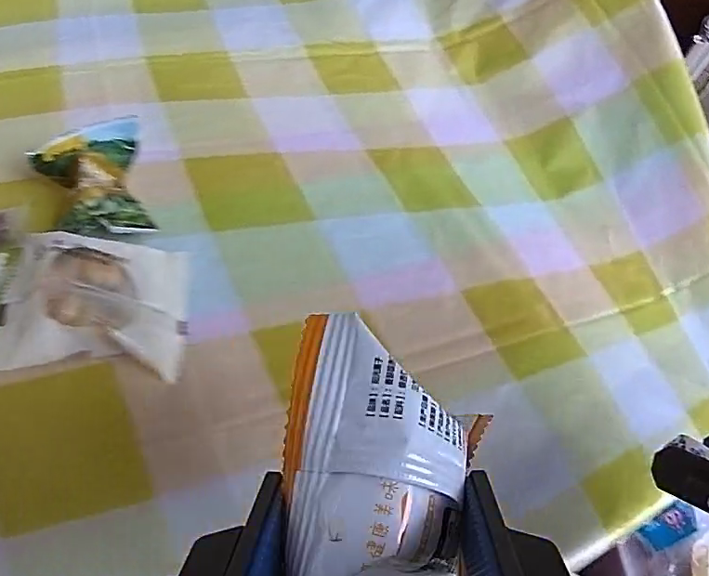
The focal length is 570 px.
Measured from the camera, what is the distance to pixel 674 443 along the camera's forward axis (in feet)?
0.652

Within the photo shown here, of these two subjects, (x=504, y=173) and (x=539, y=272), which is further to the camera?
(x=504, y=173)

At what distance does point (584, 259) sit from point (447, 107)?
0.145 m

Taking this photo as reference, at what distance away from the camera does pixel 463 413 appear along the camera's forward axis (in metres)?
0.240

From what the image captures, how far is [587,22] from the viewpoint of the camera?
38.4cm

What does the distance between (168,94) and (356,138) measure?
118 mm

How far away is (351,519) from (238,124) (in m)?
0.269

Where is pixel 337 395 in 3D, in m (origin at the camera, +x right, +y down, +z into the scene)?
(-0.003, 0.021, 0.110)

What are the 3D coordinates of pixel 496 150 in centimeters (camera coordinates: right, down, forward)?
(9.9, -9.8, 38.7)

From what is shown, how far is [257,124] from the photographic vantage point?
32.5cm

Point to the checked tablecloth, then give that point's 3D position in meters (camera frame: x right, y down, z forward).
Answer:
(282, 101), at (-0.046, -0.118, 0.348)

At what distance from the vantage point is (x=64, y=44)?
0.320 meters

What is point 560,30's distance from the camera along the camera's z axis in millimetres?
393

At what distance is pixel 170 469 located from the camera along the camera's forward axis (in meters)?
0.182

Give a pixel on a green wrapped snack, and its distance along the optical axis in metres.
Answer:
(93, 176), 0.219 metres

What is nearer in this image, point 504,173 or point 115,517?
point 115,517

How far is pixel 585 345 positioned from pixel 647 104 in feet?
0.660

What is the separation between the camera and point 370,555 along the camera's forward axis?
0.319ft

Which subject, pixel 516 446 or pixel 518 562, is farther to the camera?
pixel 516 446
